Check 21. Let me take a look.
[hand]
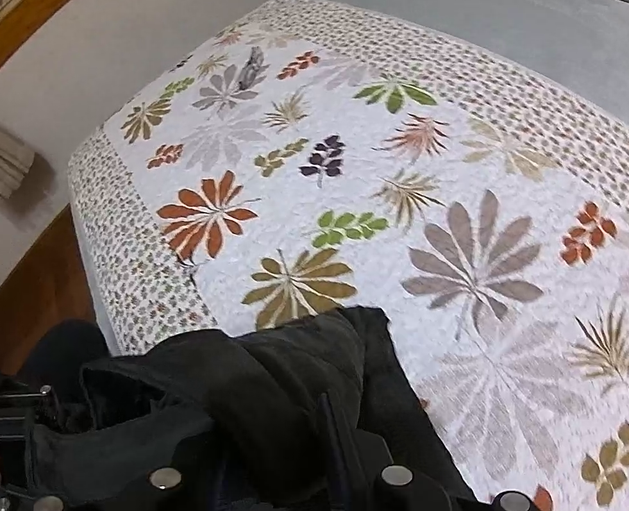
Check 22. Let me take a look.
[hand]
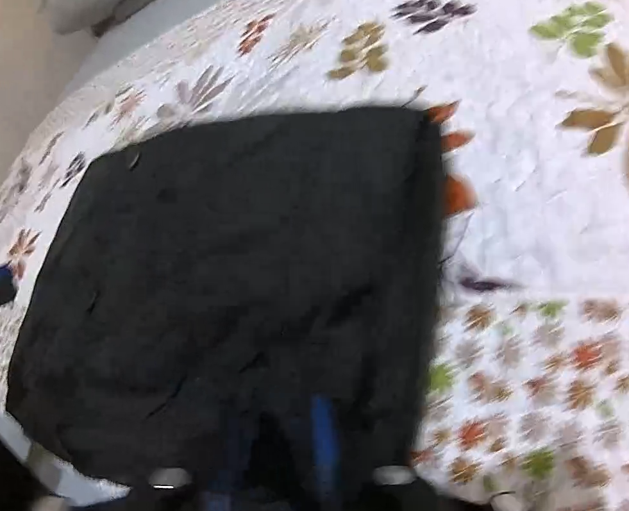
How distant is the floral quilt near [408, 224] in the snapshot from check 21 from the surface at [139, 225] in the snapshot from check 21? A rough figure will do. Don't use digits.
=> seventeen inches
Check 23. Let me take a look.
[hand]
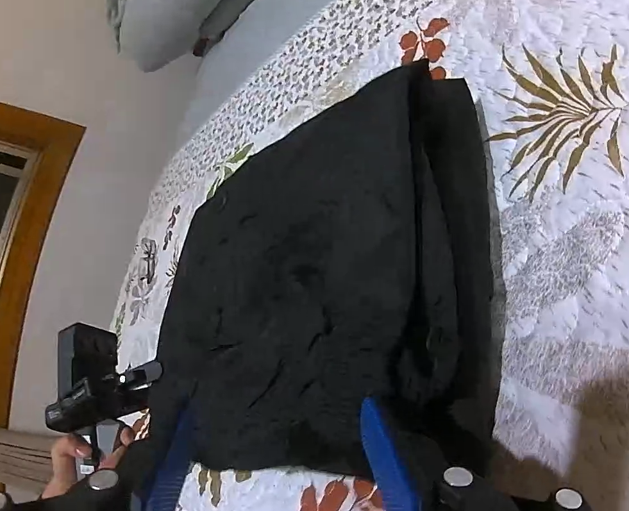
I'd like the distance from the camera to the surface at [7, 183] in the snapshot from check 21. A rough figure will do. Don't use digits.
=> forty-three inches
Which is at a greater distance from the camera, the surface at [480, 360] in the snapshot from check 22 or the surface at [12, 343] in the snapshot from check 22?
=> the surface at [12, 343] in the snapshot from check 22
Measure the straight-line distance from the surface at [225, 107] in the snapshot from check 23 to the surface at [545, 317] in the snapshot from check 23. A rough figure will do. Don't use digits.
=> twenty-nine inches
